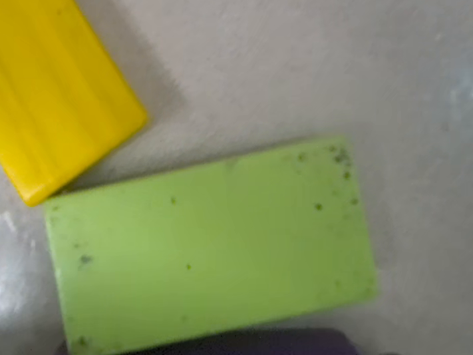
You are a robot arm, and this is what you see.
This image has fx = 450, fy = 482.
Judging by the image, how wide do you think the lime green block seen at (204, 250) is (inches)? Something like 1.2 in.
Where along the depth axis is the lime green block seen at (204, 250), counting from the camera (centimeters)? I'd say 8.8 cm.
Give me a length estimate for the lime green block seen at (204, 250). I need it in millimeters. Roughly 61 mm at its longest.
